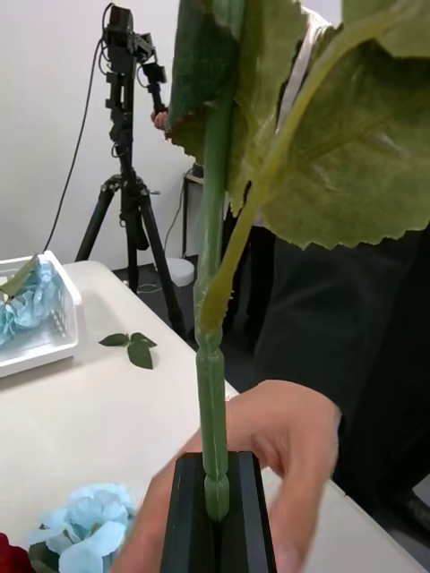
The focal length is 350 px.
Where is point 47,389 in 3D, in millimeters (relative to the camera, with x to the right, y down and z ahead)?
(-270, 169, 582)

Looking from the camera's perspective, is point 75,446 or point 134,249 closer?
point 75,446

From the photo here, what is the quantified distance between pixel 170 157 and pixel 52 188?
0.793 metres

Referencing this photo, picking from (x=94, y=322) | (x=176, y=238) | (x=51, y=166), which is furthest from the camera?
(x=176, y=238)

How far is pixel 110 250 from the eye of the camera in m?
2.514

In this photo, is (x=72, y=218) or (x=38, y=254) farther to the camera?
(x=72, y=218)

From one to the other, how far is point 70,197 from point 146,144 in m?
0.588

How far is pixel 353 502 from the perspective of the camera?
1.442ft

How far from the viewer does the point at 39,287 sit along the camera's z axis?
2.170ft

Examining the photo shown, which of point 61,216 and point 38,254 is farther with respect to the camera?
point 61,216

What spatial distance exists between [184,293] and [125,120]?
1587mm

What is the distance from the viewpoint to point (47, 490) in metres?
0.432

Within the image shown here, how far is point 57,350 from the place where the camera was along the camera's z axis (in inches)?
24.12

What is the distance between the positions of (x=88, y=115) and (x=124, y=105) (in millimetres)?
1280

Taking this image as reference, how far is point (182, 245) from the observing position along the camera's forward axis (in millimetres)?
2828

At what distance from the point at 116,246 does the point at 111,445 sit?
2173mm

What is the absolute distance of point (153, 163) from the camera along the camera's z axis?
2343 mm

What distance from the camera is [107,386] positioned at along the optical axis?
0.596m

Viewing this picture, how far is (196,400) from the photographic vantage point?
580 millimetres

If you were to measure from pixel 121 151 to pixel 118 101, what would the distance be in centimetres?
12.7

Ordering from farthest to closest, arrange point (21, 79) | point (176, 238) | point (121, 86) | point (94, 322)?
point (176, 238), point (21, 79), point (121, 86), point (94, 322)

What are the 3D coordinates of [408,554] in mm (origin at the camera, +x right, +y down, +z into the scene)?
(221, 299, 390)

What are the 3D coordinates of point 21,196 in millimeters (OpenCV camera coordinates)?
(-1094, -530, 2028)
